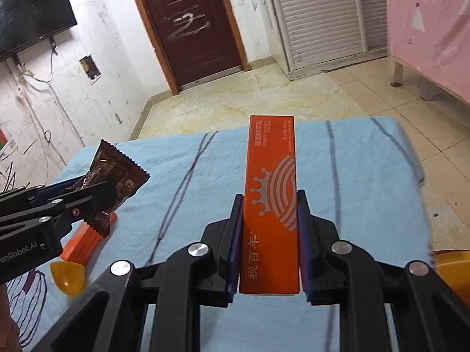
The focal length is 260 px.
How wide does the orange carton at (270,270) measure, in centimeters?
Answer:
About 2.3 centimeters.
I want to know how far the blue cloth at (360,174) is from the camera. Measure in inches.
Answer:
About 9.1 inches.
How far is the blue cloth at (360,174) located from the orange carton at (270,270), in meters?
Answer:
About 0.166 meters.
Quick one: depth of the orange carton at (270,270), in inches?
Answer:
About 3.7 inches.
